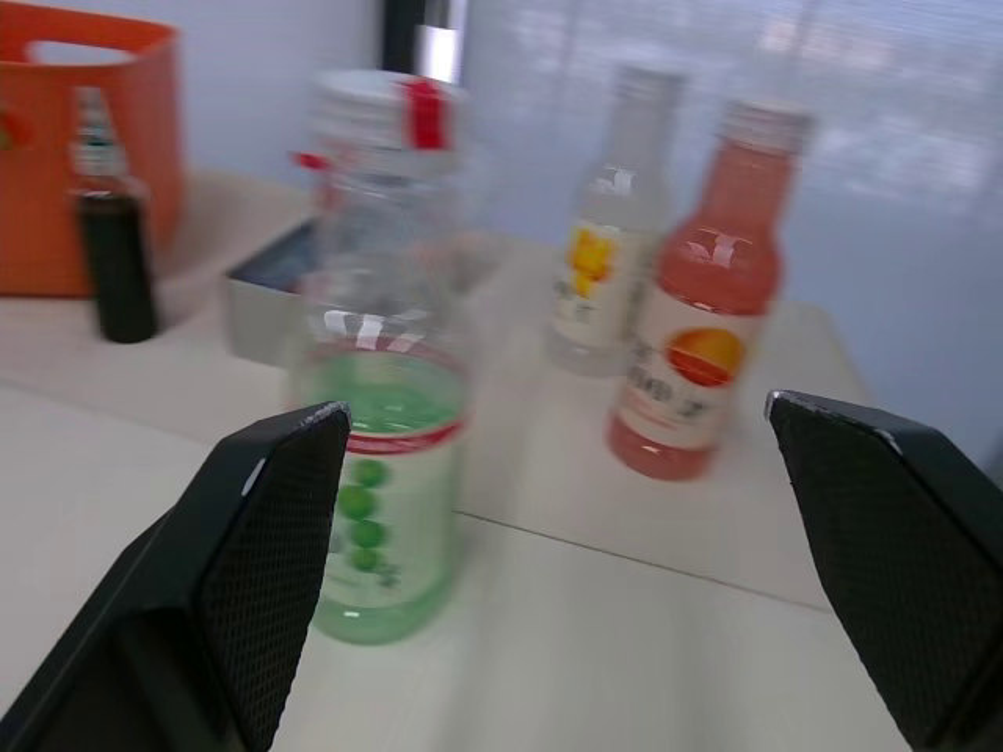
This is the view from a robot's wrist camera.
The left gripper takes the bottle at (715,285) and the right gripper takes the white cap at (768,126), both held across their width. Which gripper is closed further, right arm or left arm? right arm
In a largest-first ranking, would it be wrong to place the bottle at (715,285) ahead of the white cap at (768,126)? no
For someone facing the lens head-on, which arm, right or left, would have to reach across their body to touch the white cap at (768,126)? right
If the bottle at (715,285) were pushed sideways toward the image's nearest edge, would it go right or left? right
